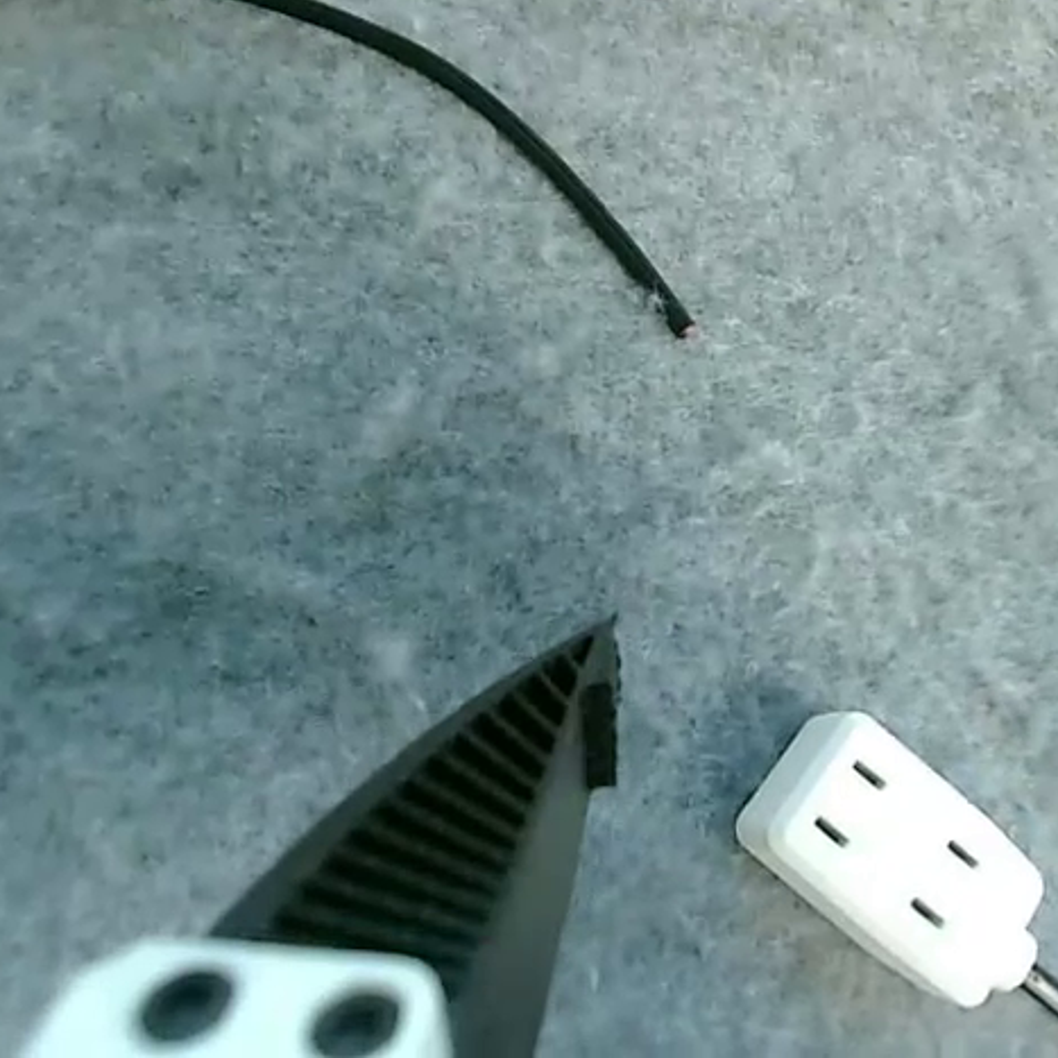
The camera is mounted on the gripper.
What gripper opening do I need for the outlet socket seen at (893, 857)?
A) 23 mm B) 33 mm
A
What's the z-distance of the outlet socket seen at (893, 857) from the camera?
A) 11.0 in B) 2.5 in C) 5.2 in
C
